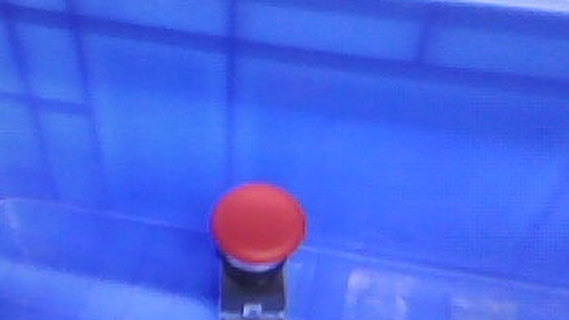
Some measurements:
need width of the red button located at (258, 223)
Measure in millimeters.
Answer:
38 millimeters
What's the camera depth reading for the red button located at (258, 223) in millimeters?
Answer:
321 millimeters
